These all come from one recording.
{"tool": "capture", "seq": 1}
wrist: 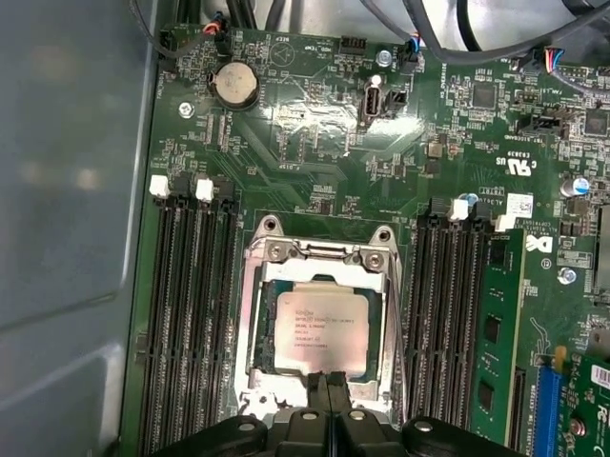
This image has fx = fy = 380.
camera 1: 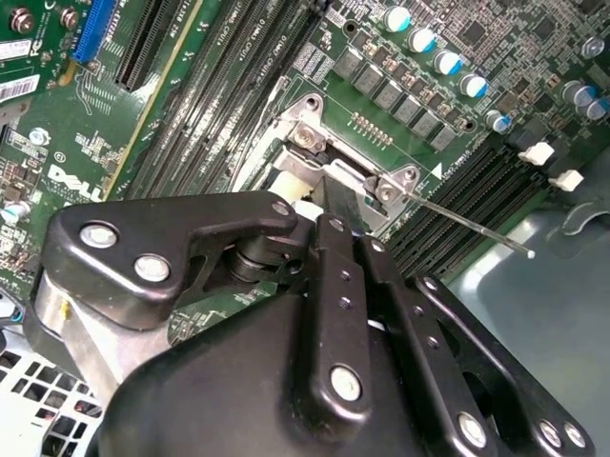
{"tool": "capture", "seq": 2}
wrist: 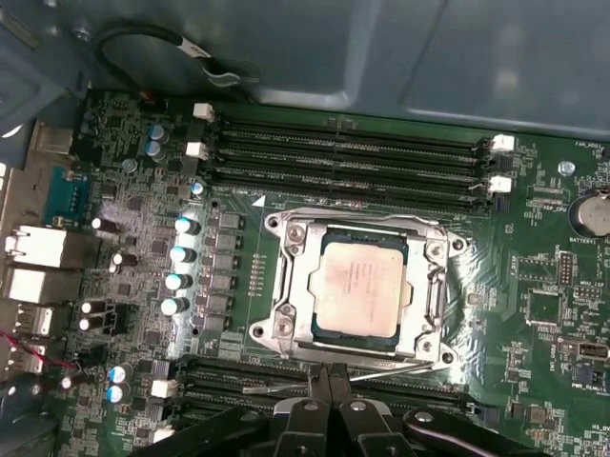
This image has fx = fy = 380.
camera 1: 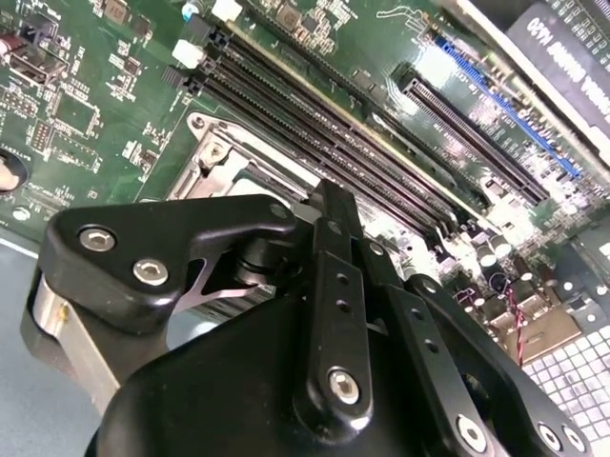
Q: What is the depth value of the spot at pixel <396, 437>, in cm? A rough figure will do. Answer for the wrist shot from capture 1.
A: 10 cm
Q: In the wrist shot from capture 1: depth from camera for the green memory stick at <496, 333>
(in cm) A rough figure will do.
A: 16 cm
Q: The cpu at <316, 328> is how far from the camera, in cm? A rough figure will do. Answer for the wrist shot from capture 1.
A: 18 cm
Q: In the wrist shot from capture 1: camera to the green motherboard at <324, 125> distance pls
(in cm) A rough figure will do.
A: 19 cm
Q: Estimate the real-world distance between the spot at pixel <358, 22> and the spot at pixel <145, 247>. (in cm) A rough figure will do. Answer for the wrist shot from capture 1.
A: 16 cm
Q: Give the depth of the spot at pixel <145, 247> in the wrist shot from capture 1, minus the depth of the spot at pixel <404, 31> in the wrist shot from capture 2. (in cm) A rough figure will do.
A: 5 cm
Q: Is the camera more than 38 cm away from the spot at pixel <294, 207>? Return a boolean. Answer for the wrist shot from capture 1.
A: false
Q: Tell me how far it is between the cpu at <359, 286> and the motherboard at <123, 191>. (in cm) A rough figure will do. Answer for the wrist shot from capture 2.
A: 13 cm
